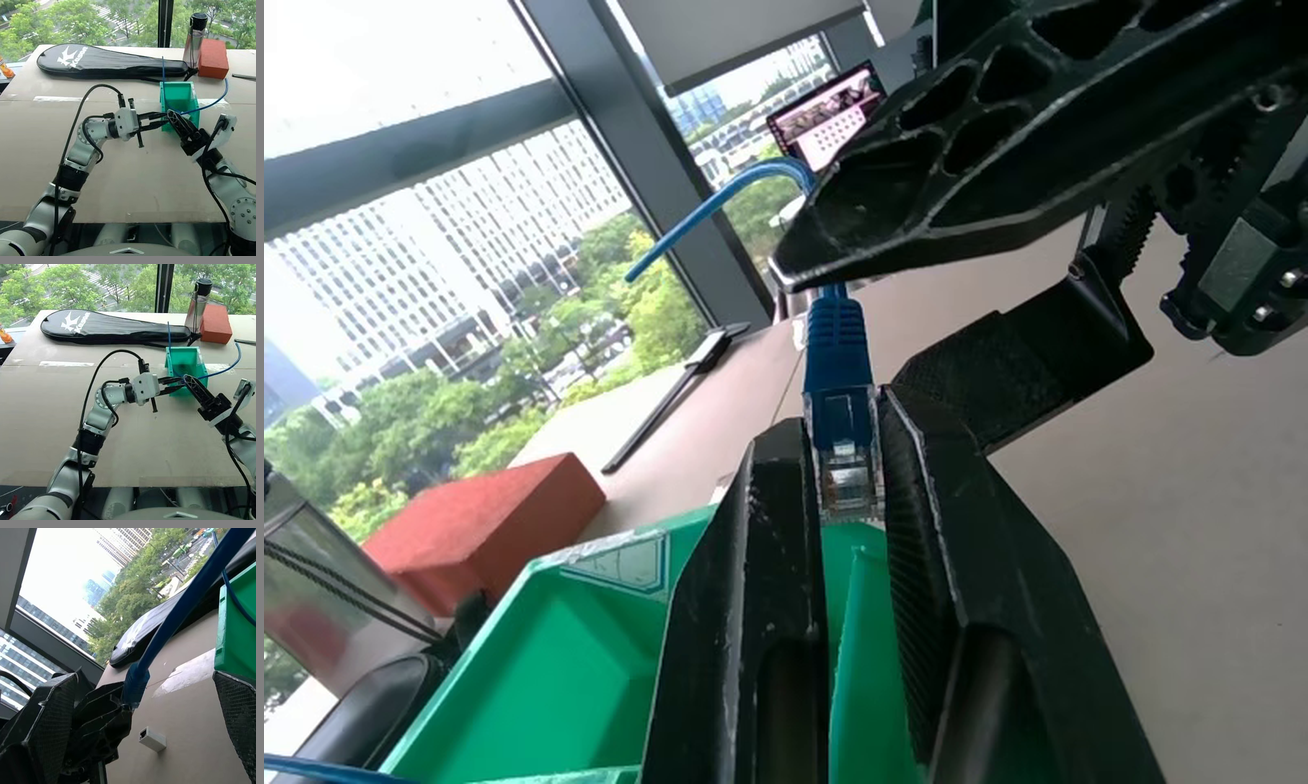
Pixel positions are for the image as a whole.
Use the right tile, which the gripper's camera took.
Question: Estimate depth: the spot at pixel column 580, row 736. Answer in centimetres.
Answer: 29.2 centimetres

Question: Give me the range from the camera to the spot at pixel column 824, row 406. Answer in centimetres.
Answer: 10.1 centimetres

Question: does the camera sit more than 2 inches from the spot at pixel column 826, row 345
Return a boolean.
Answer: true

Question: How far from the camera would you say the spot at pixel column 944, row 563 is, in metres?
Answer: 0.063 metres

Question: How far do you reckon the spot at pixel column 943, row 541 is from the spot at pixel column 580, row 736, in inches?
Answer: 11.4 inches

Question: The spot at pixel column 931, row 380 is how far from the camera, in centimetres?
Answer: 14.8 centimetres

